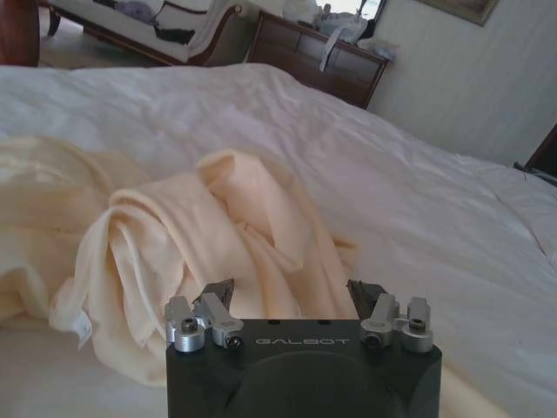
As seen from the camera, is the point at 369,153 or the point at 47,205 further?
the point at 369,153

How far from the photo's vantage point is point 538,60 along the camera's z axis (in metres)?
2.861

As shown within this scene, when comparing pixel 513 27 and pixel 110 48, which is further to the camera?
pixel 110 48

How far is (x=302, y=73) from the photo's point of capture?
297.8 centimetres

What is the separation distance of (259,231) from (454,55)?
3.476m

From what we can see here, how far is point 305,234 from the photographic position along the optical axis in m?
0.268

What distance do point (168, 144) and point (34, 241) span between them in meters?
0.320

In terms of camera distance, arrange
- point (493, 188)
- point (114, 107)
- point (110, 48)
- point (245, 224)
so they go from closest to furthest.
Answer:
point (245, 224), point (114, 107), point (493, 188), point (110, 48)

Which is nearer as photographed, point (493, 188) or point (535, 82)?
point (493, 188)

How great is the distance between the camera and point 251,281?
0.223 m

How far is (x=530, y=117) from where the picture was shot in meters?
3.022

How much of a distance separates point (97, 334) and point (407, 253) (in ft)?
1.345

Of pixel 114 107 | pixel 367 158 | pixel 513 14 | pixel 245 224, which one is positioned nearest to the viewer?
pixel 245 224

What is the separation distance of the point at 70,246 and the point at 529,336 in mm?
491

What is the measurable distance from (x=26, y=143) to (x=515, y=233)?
862mm

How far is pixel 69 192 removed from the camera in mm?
255

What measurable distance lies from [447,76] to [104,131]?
337.9 centimetres

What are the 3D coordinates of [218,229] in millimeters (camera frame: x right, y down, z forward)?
(-38, 12, 228)

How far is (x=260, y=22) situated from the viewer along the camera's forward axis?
2910 mm

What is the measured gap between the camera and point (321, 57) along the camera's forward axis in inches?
113.65

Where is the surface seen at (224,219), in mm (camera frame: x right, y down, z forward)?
(-34, 6, 236)

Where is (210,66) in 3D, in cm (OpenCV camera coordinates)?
(-57.6, -130.0, 303.8)

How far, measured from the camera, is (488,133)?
3.166 metres
